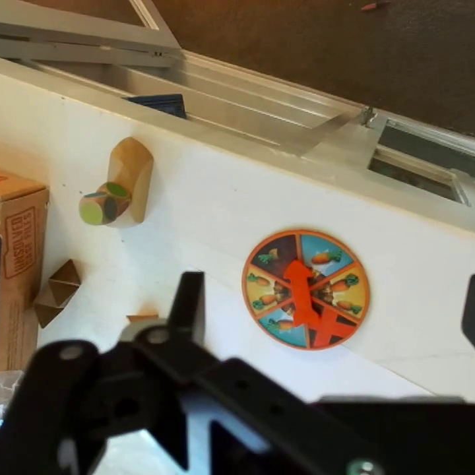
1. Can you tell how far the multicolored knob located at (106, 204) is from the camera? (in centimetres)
32.4 centimetres
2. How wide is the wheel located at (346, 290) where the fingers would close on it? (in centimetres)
9.5 centimetres
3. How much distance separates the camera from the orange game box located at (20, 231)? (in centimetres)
38.4 centimetres
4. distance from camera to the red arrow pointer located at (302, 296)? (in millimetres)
357 millimetres
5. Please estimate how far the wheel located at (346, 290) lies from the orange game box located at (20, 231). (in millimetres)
258 millimetres
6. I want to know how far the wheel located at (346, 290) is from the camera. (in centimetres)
35.1 centimetres
